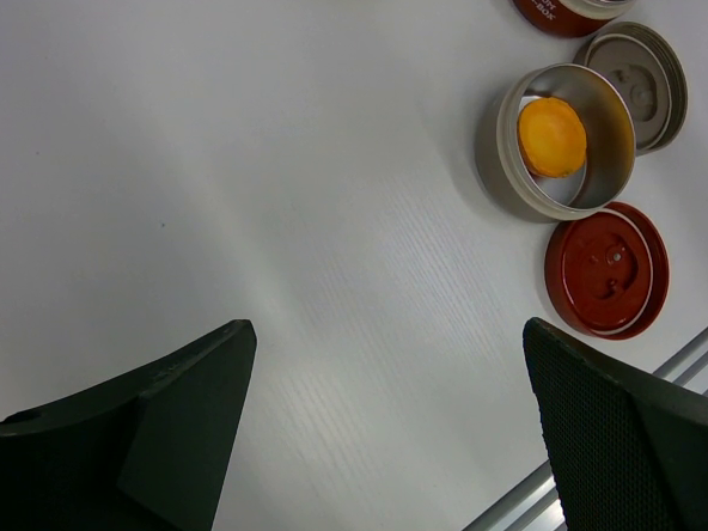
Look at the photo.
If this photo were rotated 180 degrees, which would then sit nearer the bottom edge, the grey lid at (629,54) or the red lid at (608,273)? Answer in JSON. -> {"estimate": "the grey lid"}
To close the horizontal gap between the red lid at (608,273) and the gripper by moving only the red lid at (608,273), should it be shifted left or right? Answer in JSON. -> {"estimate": "left"}
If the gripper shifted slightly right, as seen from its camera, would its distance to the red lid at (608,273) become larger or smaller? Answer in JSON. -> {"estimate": "smaller"}
